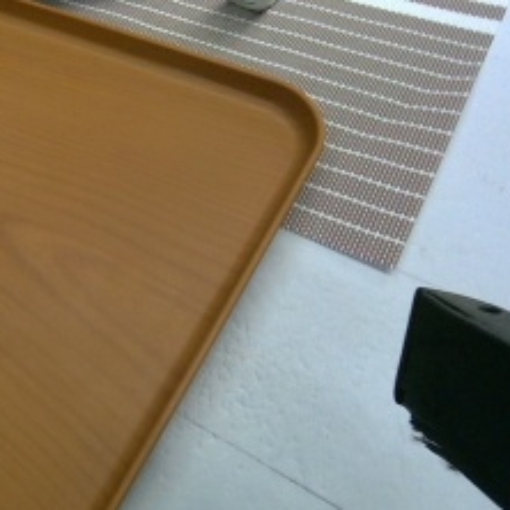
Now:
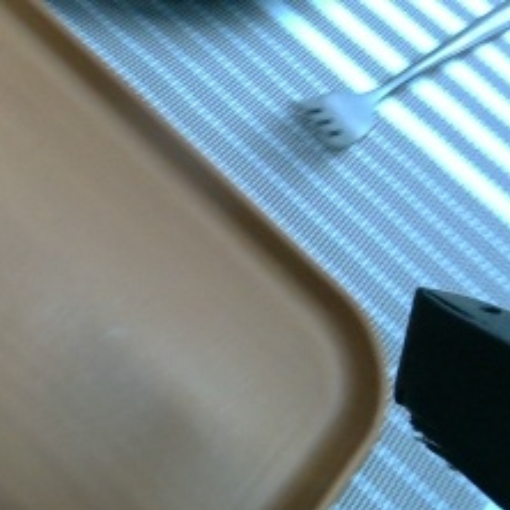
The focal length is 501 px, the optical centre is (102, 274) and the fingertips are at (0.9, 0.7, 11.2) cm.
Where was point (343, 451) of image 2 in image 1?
[296, 170]
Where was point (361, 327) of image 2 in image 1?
[302, 100]
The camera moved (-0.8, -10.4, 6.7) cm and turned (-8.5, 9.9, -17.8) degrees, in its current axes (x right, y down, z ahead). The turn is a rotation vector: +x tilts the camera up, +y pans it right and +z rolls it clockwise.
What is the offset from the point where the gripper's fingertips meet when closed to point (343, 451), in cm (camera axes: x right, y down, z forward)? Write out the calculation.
Same point in image 1: (296, 170)
Lens distortion: small
Corrected for the turn = (296, 170) rotated by (8.5, -9.9, 17.8) degrees = (240, 150)
Parallax in y = 150 - 451 = -301 px
Pixels from centre = 150 - 274 = -124 px
Depth = (focal length × move down - pixels from centre × move ahead) / parallax = (501 × (-10.4) - (-124) × 6.7) / (-301) = (-5210.4 - (-830.8)) / (-301) = -4379.6 / (-301) = 14.6 cm
Right of the camera = (x - centre x) × depth / focal length = (343 - 102) × 14.6 / 501 = 7.0 cm
Down from the camera = (y - centre y) × depth / focal length = (451 - 274) × 14.6 / 501 = 5.2 cm
Offset = (right, down, depth) - fingertips = (7.0, 5.2, 14.6) - (0.9, 0.7, 11.2) = (6.1, 4.5, 3.4) cm
Would the fingertips close on that exact spot? no
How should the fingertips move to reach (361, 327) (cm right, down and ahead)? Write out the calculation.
Same point in image 1: (302, 100)
Lens distortion: small
Corrected for the turn = (302, 100) rotated by (8.5, -9.9, 17.8) degrees = (270, 84)
Parallax in y = 84 - 327 = -243 px
Pixels from centre = 84 - 274 = -190 px
Depth = (focal length × move down - pixels from centre × move ahead) / parallax = (501 × (-10.4) - (-190) × 6.7) / (-243) = (-5210.4 - (-1273)) / (-243) = -3937.4 / (-243) = 16.2 cm
Right of the camera = (x - centre x) × depth / focal length = (361 - 102) × 16.2 / 501 = 8.4 cm
Down from the camera = (y - centre y) × depth / focal length = (327 - 274) × 16.2 / 501 = 1.7 cm
Offset = (right, down, depth) - fingertips = (8.4, 1.7, 16.2) - (0.9, 0.7, 11.2) = (7.5, 1.0, 5.0) cm
Would the fingertips close on that exact spot? no
